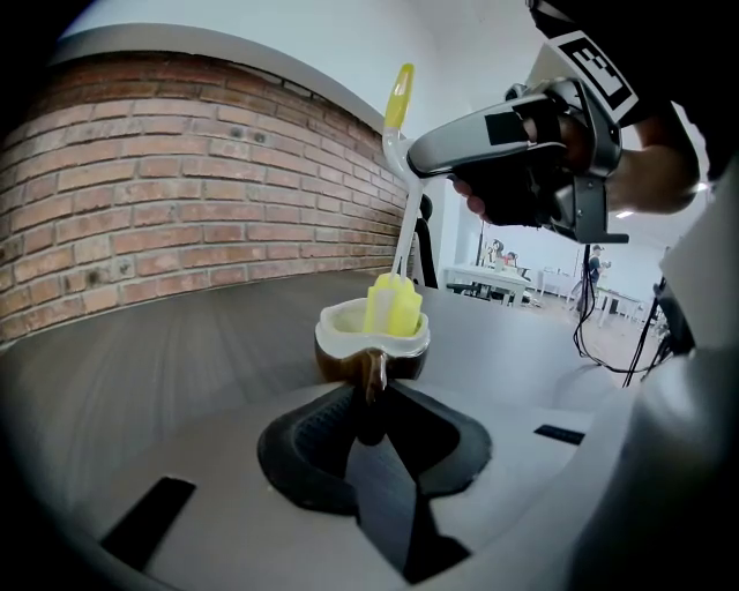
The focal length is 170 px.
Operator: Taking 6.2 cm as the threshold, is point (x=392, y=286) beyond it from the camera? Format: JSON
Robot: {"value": true}
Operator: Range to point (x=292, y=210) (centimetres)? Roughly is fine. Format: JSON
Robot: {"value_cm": 51}
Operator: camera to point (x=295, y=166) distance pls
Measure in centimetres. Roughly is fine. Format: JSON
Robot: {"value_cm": 47}
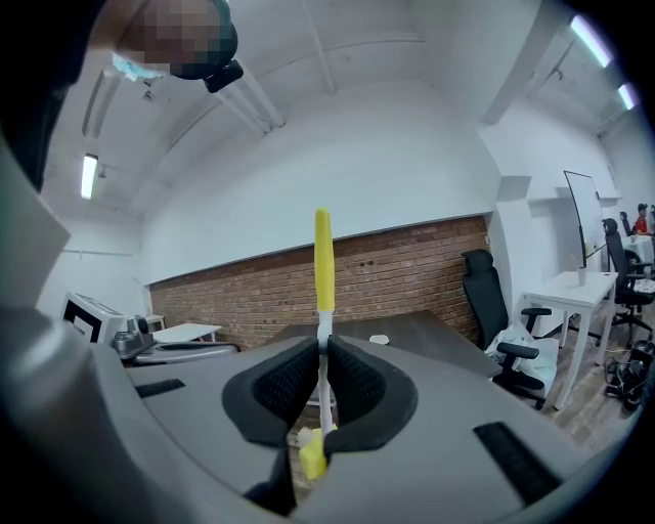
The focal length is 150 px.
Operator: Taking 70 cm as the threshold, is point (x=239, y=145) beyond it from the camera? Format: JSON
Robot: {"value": true}
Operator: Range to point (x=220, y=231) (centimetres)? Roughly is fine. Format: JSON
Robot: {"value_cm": 139}
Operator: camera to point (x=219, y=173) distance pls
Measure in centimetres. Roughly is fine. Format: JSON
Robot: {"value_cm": 144}
